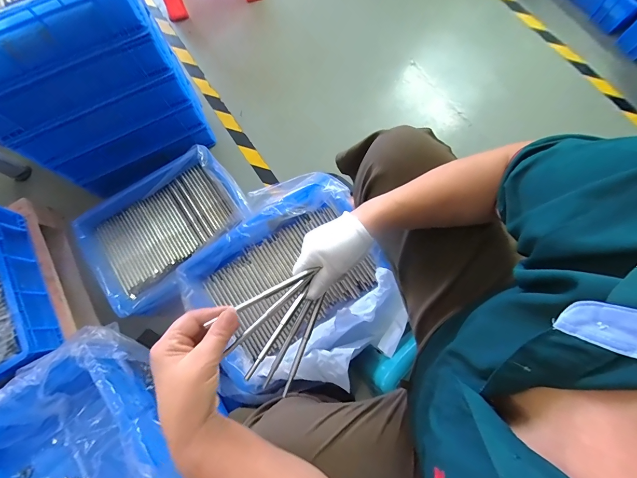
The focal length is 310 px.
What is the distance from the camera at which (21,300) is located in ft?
2.33

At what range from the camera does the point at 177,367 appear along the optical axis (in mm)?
289

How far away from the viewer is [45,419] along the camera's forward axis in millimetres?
595

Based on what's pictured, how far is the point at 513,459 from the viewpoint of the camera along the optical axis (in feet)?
0.60

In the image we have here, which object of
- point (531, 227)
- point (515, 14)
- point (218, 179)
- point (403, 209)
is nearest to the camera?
point (531, 227)

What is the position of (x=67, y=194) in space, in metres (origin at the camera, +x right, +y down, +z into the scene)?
(-0.873, -0.156, 1.080)

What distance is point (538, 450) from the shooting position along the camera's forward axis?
8.14 inches

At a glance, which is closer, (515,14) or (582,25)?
(582,25)

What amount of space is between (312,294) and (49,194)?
114.4cm

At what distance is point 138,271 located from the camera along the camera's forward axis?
0.85 metres

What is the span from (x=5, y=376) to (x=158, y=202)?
51.0cm

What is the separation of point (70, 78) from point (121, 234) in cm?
40.5

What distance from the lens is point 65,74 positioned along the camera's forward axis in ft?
2.09

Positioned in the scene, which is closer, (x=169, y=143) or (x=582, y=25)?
(x=169, y=143)

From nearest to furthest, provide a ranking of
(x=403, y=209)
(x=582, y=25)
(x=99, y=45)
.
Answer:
1. (x=403, y=209)
2. (x=99, y=45)
3. (x=582, y=25)

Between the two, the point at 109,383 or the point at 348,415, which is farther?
the point at 109,383

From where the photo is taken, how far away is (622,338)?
0.16m

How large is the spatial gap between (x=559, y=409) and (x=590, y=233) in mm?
116

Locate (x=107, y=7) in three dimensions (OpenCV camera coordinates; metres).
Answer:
(-0.380, -0.418, 0.553)

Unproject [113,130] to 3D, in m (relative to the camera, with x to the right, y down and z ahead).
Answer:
(-0.525, -0.279, 0.792)

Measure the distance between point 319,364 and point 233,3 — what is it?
141.2cm

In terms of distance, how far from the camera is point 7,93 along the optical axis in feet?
1.97

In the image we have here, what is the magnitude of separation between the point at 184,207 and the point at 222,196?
0.382ft
